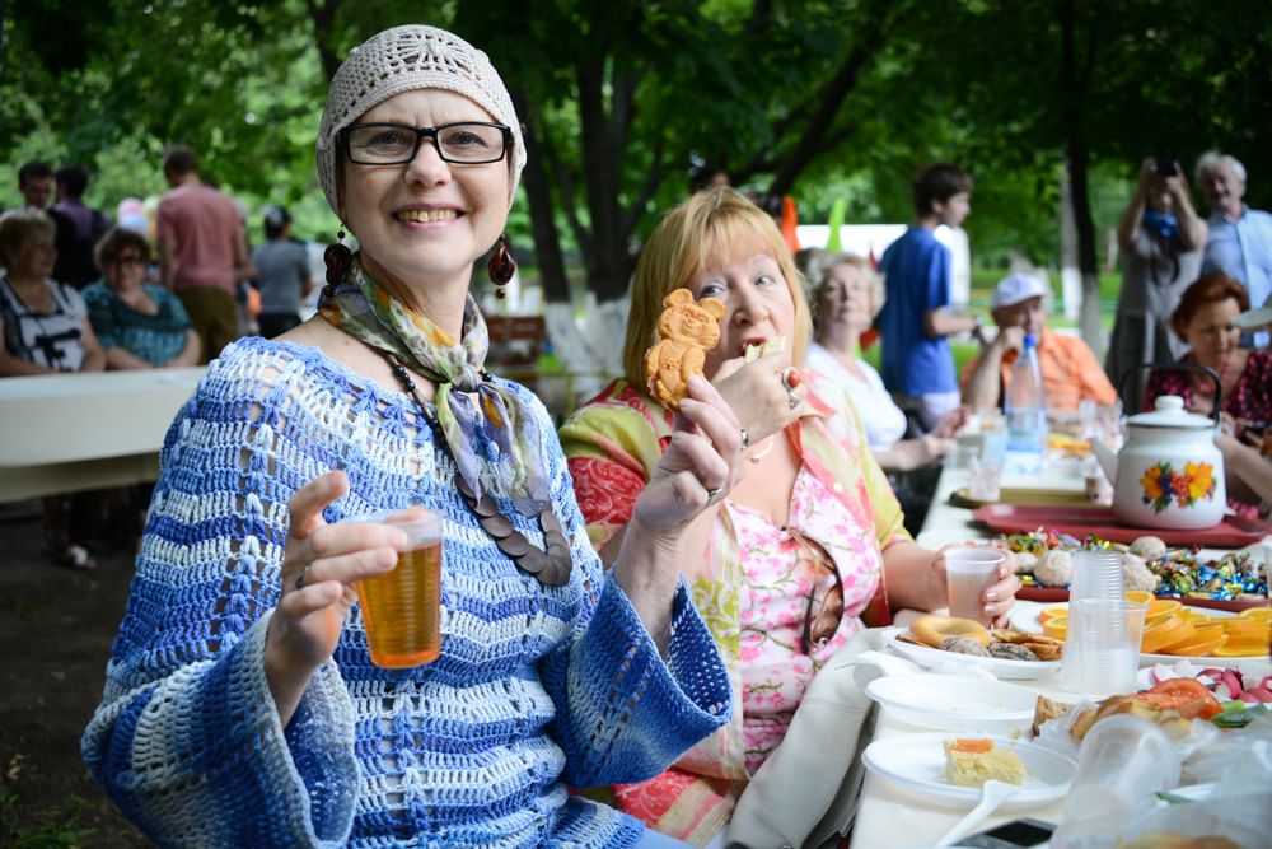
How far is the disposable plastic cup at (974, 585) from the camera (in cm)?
270.6
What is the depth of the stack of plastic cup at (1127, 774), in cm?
140.4
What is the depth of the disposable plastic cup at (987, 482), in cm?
425.4
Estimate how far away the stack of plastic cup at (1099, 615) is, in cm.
221.3
